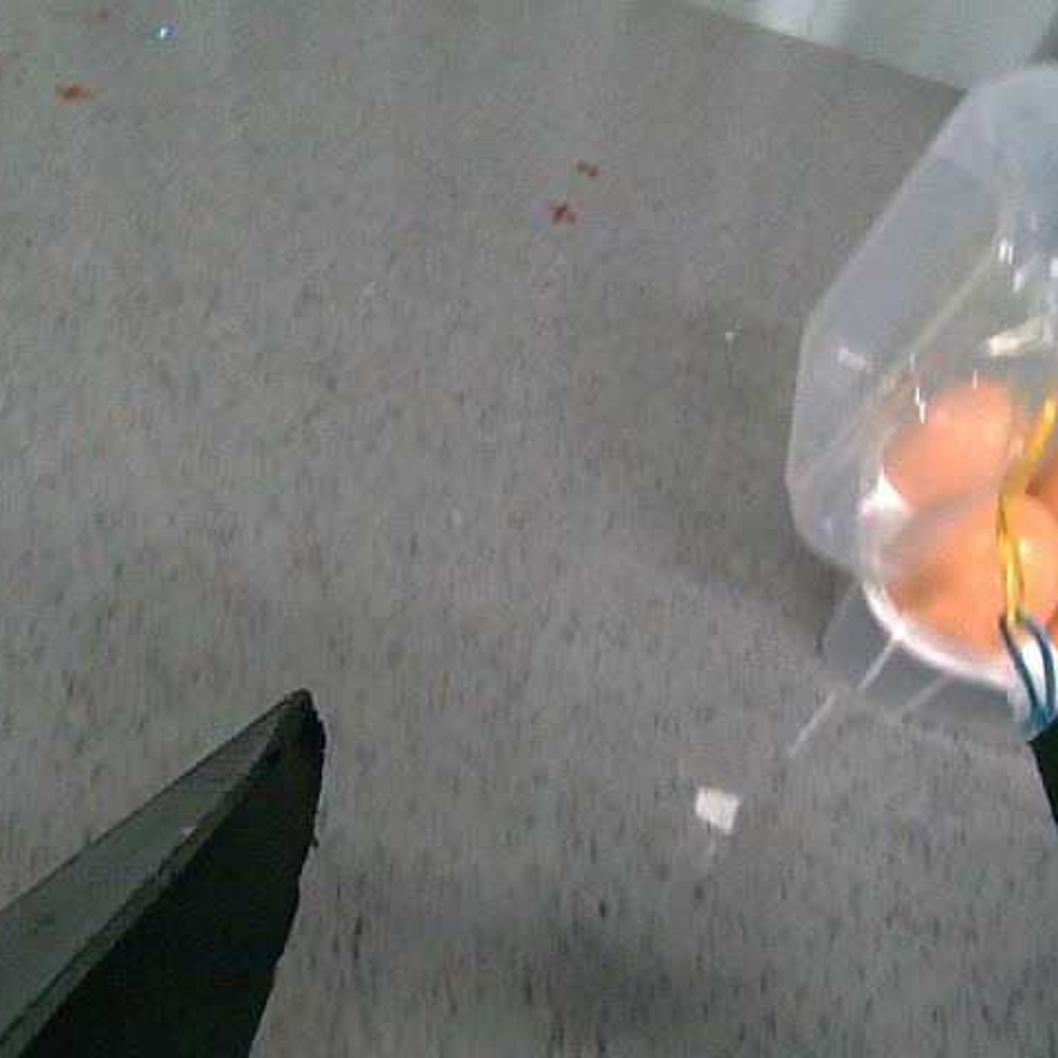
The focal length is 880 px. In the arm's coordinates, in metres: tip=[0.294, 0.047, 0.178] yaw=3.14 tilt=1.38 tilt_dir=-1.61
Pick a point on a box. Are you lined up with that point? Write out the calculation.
Box: at (902, 653)
Spot straight below the gripper: (556, 1044)
Offset right in the image ≈ 0.079 m
Offset up in the image ≈ 0.083 m
Image right, in the arm's axes = (cos(yaw), sin(yaw)) = (cos(3.14), sin(3.14)) = (-1.000, 0.002)
Image up, in the arm's axes = (-sin(yaw), cos(yaw)) = (-0.002, -1.000)
Move = offset right * image right + offset up * image up = 0.079 * (-1.000, 0.002) + 0.083 * (-0.002, -1.000) = (-0.079, -0.083) m
New position = tip + move = (0.294, 0.047) + (-0.079, -0.083) = (0.215, -0.036) m
Length of the move = sqrt((-0.079)^2 + (-0.083)^2) = 0.115 m
Lined up (within 0.02 m)? 0.115 >= 0.02, so no
